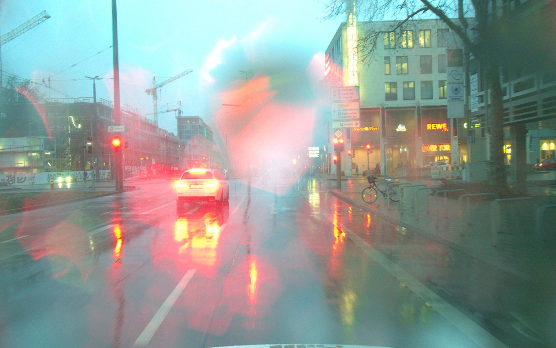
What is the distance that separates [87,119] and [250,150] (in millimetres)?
31911

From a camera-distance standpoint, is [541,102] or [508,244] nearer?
[508,244]

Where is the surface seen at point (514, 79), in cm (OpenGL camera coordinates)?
(1328, 500, -2681)

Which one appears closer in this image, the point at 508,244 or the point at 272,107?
the point at 508,244

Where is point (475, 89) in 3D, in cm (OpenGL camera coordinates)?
(1320, 532, -3195)

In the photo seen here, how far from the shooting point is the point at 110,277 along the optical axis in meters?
31.9

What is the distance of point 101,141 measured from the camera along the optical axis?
3198 centimetres

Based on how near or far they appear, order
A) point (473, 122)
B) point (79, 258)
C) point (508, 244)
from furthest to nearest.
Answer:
point (79, 258), point (473, 122), point (508, 244)

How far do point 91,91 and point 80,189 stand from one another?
6.27 m

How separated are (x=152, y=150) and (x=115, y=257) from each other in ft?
24.4

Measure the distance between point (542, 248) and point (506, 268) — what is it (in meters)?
1.65

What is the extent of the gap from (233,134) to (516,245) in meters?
54.5

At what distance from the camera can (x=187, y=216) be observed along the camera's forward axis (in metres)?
18.3

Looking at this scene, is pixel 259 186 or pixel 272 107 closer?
pixel 272 107

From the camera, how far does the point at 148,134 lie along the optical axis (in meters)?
32.8

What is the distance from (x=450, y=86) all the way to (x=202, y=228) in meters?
18.9

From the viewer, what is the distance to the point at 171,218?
1808cm

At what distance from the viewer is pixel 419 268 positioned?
7.32 metres

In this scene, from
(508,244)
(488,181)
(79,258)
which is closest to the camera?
(508,244)

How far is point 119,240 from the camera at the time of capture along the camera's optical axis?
3241 cm

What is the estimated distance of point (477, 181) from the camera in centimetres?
2090

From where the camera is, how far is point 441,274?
686 cm

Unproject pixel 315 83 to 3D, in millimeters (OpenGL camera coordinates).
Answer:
(2346, 5849, -32895)
